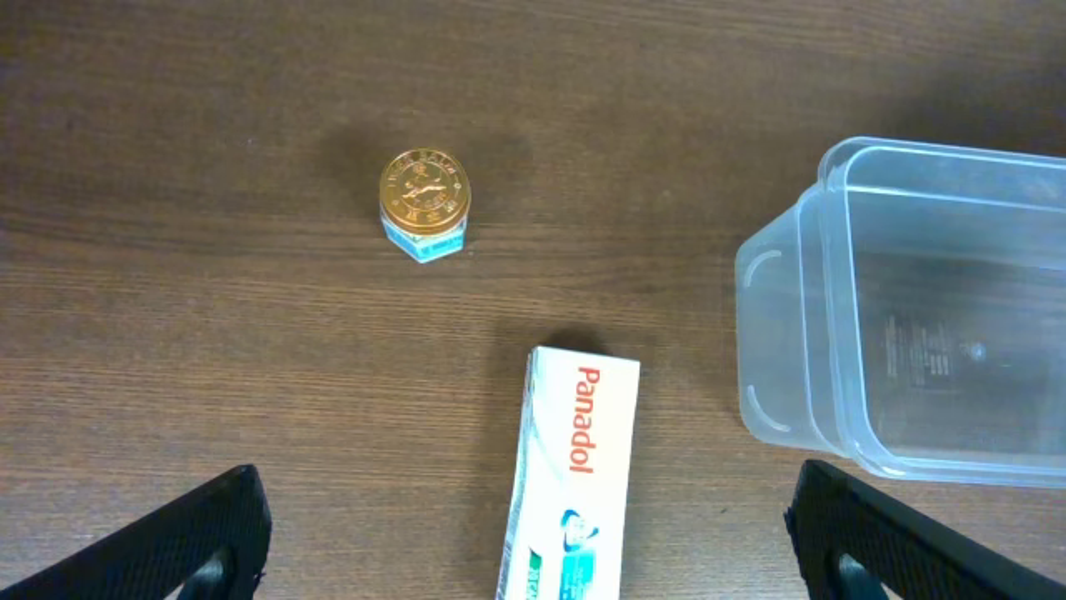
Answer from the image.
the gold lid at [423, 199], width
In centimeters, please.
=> roughly 3.9 cm
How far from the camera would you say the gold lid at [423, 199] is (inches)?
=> Estimated at 9.4 in.
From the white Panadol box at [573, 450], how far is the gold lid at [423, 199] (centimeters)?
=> Looks like 13.0 cm.
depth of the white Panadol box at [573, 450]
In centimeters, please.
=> I'd estimate 24.1 cm.
